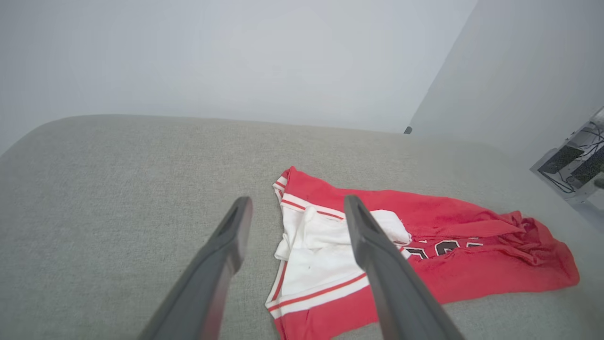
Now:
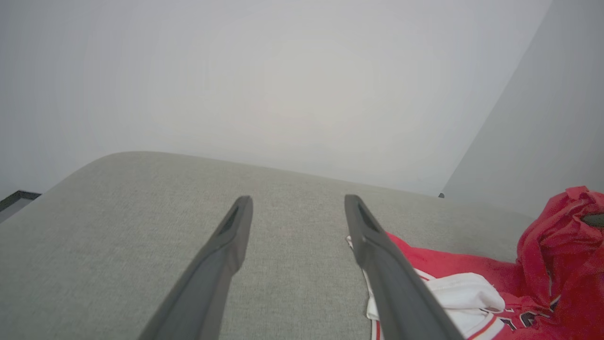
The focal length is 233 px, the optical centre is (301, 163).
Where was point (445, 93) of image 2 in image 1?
[409, 19]
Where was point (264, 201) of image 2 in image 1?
[215, 159]
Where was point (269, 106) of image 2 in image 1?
[215, 46]
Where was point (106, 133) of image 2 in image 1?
[38, 97]
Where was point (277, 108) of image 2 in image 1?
[225, 48]
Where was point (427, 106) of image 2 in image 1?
[391, 36]
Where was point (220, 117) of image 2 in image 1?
[162, 65]
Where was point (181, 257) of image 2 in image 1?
[130, 229]
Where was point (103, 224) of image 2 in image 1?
[44, 206]
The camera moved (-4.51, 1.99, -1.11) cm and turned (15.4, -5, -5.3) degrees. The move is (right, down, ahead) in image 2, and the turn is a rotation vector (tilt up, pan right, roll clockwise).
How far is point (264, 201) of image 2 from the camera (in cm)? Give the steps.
Match in image 1: (215, 159)
Lens distortion: small
Corrected for the turn = (215, 159) rotated by (-15.4, 5, 5.3) degrees = (233, 215)
Disparity in x = 233 − 264 = -31 px
Pixels from centre = 233 − 301 = -68 px
Depth = (focal length × move right − pixels from centre × move ahead) / disparity = (233 × (-4.51) − (-68) × (-1.11)) / (-31) = (-1050.83 − 75.48) / (-31) = -1126.31 / (-31) = 36.3 cm
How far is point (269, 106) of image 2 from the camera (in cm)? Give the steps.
Match in image 1: (215, 46)
Lens distortion: small
Corrected for the turn = (215, 46) rotated by (-15.4, 5, 5.3) degrees = (251, 113)
Disparity in x = 251 − 269 = -18 px
Pixels from centre = 251 − 301 = -50 px
Depth = (focal length × move right − pixels from centre × move ahead) / disparity = (233 × (-4.51) − (-50) × (-1.11)) / (-18) = (-1050.83 − 55.5) / (-18) = -1106.33 / (-18) = 61.5 cm
